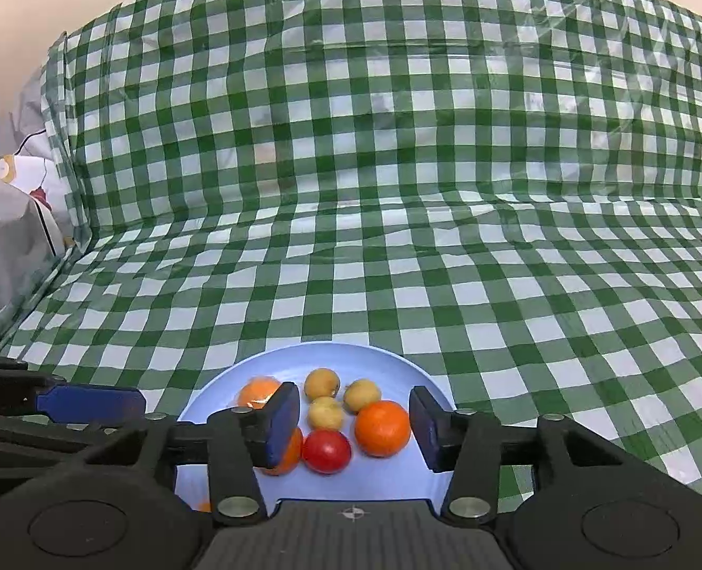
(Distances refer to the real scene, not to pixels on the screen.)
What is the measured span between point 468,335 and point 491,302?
6.0 centimetres

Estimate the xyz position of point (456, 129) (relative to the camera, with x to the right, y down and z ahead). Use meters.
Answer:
(0.169, -0.252, 0.585)

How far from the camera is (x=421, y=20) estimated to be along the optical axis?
51.3 centimetres

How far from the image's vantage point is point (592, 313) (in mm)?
356

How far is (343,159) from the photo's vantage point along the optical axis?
0.600 meters

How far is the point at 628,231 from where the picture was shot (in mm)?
515

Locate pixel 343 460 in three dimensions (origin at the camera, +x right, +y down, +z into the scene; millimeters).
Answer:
(-5, 109, 228)

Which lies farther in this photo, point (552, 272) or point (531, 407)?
point (552, 272)

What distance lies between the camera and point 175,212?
1.974 ft

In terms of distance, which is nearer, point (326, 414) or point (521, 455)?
point (521, 455)

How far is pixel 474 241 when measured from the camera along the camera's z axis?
1.642 ft

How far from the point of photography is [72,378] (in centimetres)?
32.3

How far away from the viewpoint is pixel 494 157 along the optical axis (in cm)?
60.6

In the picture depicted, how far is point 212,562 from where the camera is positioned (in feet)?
0.137

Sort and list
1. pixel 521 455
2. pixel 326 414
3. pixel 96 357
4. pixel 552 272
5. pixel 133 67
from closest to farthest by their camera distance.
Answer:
pixel 521 455, pixel 326 414, pixel 96 357, pixel 552 272, pixel 133 67

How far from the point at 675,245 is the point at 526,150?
30.4cm

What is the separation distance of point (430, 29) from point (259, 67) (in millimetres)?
273

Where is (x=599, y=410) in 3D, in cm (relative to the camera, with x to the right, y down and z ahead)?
(19.6, 9.6, 25.3)

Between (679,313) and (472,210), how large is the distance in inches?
12.83

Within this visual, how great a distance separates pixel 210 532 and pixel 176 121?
628 millimetres

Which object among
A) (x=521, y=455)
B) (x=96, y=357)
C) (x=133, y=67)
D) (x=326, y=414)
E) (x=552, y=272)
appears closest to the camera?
(x=521, y=455)

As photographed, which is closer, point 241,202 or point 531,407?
point 531,407

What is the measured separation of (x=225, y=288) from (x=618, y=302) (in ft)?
1.474
